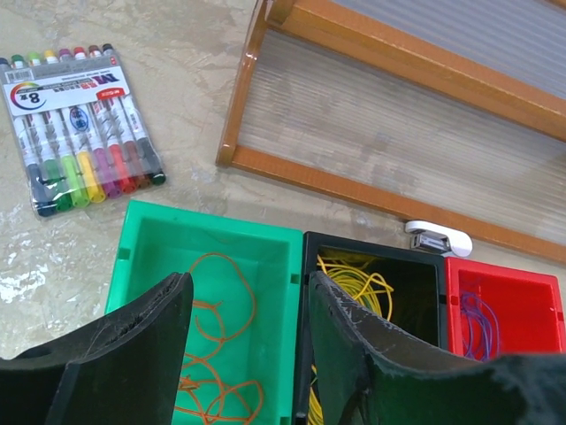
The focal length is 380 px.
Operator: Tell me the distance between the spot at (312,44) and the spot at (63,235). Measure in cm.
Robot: Around 32.1 cm, point to point.
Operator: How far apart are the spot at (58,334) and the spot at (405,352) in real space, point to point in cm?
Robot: Best guess: 28.1 cm.
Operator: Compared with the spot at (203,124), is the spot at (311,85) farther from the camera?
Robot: yes
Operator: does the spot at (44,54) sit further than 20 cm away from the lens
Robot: yes
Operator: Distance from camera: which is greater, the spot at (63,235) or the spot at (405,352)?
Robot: The spot at (63,235), by depth.
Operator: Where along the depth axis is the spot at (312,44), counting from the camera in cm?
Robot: Roughly 42.6 cm.
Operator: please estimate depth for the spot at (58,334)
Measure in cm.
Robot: Approximately 27.1 cm.
